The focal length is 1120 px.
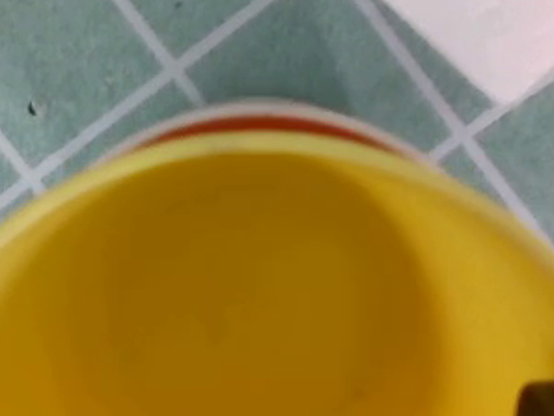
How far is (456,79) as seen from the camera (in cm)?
26.3

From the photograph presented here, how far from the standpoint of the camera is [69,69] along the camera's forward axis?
10.16 inches

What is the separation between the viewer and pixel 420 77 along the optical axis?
0.859 ft

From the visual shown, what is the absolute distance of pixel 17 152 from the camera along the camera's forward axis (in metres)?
0.263

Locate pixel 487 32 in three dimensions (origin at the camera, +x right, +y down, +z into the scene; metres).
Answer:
(0.041, -0.035, 0.229)

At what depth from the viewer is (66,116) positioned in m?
0.261

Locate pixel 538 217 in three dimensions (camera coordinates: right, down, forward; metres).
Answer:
(0.060, 0.002, 0.272)

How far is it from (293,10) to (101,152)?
0.056 m

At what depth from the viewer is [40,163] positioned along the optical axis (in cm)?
26.3

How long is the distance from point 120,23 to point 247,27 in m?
0.029

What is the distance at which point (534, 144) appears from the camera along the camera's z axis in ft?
0.878

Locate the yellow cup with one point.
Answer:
(219,385)

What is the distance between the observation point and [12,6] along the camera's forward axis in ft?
0.834

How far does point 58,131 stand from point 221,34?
0.045 metres

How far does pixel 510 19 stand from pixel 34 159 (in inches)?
4.40
